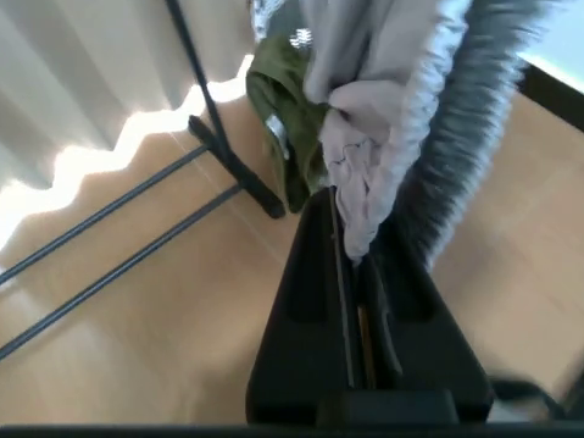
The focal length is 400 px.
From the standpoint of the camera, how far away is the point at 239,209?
0.991 m

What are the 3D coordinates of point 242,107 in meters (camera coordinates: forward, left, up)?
(1.166, 0.142, 0.320)

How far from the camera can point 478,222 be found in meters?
0.869

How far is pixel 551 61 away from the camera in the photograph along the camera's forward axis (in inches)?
39.75

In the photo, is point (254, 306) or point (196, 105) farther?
point (196, 105)

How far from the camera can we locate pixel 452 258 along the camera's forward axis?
0.839m

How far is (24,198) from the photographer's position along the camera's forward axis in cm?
103.7

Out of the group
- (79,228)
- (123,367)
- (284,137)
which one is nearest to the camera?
(284,137)

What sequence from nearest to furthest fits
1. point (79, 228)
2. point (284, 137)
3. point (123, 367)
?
point (284, 137) → point (123, 367) → point (79, 228)

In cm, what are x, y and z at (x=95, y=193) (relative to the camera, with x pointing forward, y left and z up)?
(105.1, 49.8, 6.6)

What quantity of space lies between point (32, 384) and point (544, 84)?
4.583ft

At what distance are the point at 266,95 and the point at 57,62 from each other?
1.991ft

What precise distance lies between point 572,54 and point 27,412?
4.771ft

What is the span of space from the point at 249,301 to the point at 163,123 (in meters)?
0.575

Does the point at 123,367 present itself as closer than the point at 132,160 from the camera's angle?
Yes

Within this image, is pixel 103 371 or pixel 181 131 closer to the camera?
pixel 103 371

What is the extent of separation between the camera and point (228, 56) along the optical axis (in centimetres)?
111.6

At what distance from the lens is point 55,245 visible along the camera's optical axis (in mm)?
980

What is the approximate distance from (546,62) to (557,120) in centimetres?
16.1

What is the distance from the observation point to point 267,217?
0.970 metres

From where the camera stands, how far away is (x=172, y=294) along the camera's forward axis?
2.950ft

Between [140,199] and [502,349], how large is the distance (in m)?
0.881

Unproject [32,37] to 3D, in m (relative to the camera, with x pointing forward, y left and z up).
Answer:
(0.806, 0.502, 0.353)
